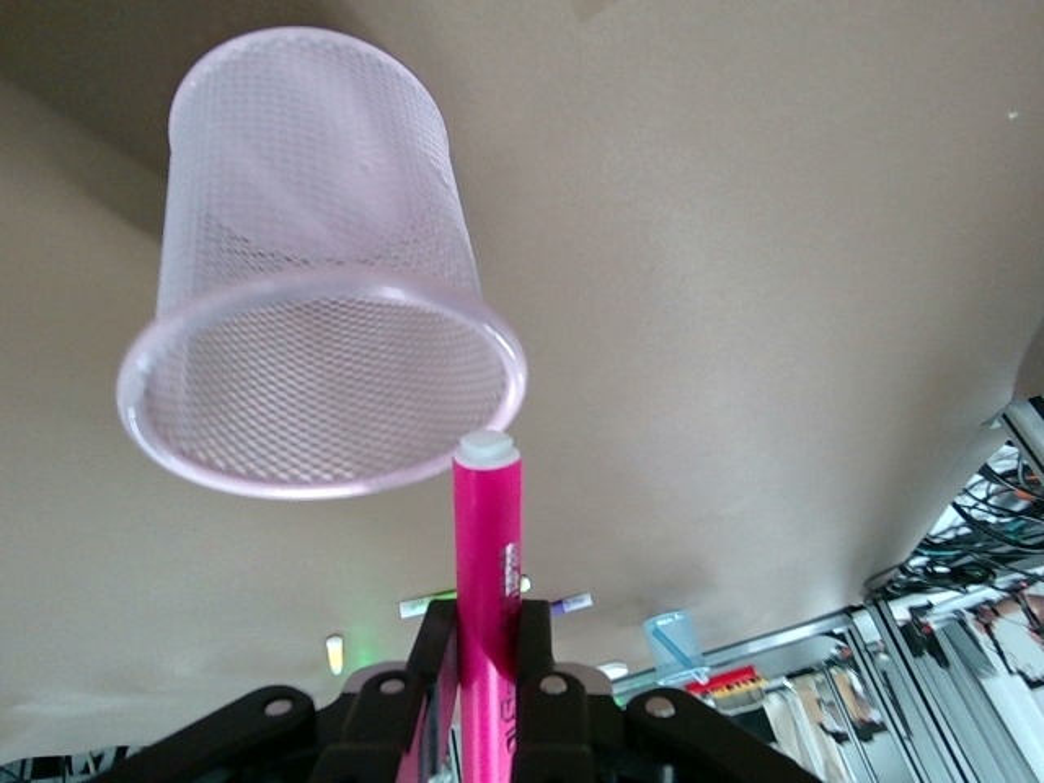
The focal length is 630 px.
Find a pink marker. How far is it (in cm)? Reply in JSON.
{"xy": [486, 464], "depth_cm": 13.0}
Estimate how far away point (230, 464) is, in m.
0.170
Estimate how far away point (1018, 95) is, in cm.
24.5
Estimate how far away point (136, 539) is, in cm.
38.8
